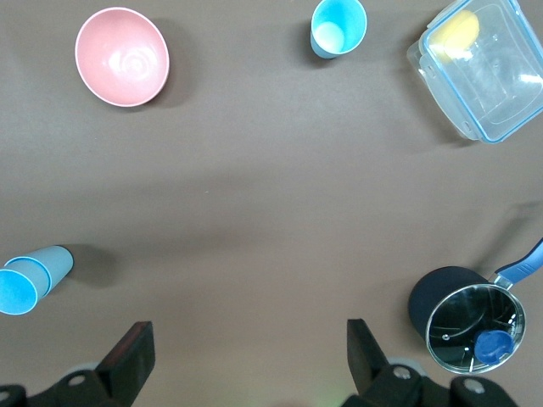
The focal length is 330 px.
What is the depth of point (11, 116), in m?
0.54
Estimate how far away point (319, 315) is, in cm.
63.5
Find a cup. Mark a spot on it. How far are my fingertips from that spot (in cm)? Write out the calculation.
Where the fingertips would meet: at (251, 324), depth: about 16.4 cm
Cup: at (340, 20), depth: about 50.3 cm
Forward = object depth - fingertip depth = 50.3 - 16.4 = 33.9 cm
Right of the fingertips: about 11.4 cm
Down from the fingertips: about -34.4 cm
Distance = sqrt(forward^2 + right^2 + down^2) = sqrt(33.9^2 + 11.4^2 + (-34.4)^2) = 49.6 cm
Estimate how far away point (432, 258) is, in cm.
61.2
